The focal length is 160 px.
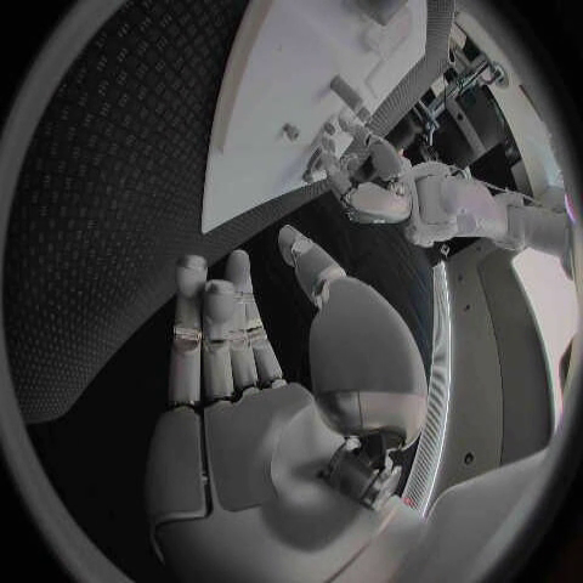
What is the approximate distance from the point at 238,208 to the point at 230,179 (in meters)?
0.058

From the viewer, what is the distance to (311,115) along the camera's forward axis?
0.144 metres

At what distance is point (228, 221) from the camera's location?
0.226m

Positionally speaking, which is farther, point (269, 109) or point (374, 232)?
point (374, 232)

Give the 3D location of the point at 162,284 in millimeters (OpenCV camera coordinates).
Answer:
(-179, -7, 197)

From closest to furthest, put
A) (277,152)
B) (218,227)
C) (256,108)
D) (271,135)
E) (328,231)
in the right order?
(256,108) → (271,135) → (277,152) → (218,227) → (328,231)

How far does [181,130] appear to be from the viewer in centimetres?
8.4

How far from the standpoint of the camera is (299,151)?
7.78 inches

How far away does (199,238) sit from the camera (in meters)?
0.201

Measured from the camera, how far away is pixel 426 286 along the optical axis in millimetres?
1375

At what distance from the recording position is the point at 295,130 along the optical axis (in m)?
0.127

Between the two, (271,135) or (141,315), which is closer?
(271,135)

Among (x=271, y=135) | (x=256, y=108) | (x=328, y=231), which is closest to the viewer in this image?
(x=256, y=108)

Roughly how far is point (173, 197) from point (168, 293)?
5.89 inches

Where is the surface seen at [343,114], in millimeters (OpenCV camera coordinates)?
(86, -214, 186)

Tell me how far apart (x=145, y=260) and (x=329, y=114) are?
0.269 metres

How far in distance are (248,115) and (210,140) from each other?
0.034 m

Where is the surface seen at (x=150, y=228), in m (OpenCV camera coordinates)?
(-0.133, -0.048, 0.123)

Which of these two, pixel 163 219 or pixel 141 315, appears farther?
pixel 141 315

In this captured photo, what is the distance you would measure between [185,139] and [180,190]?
43 millimetres

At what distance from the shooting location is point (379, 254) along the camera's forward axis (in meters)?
1.150

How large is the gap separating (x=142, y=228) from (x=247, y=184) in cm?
12.1

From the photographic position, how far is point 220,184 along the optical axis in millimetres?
143
